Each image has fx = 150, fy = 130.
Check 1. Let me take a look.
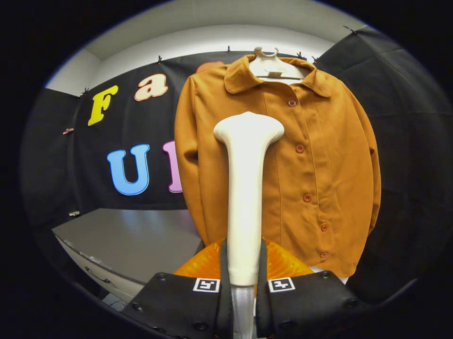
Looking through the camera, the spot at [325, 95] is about twenty-four centimetres away.
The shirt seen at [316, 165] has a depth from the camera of twenty-five centimetres.
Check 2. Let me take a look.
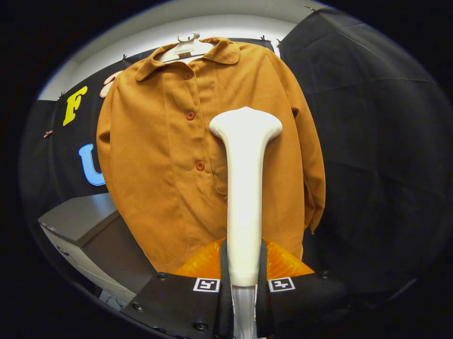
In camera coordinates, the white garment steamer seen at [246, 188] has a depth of thirteen centimetres.
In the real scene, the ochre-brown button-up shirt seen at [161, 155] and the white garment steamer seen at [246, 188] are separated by nineteen centimetres, point to point.
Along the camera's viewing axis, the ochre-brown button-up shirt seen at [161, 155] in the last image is twenty-six centimetres out.
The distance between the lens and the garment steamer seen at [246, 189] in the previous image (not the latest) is thirteen centimetres.
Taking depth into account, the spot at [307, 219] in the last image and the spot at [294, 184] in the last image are seventeen centimetres apart.
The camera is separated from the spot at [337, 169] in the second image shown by fifty-six centimetres.
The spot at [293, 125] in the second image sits twenty-five centimetres from the camera.
